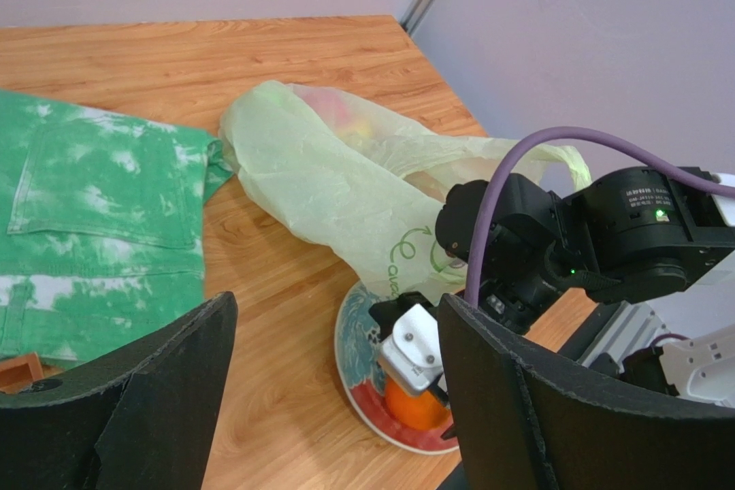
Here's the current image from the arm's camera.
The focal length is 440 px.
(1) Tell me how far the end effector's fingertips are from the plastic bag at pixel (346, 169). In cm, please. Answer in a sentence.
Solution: The distance separating the plastic bag at pixel (346, 169) from the fingertips is 29 centimeters.
